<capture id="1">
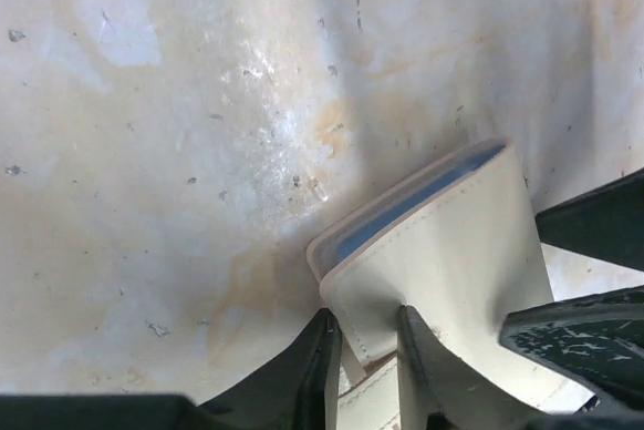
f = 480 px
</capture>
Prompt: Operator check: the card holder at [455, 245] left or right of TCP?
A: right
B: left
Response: A

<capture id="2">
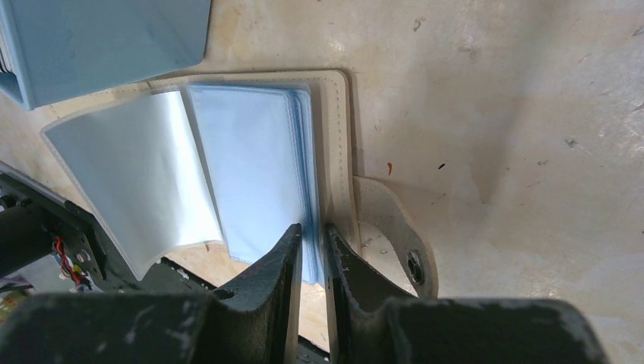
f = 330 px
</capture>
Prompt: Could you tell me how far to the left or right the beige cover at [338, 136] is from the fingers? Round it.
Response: 1 centimetre to the right

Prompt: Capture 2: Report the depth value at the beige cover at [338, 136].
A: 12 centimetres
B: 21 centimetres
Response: A

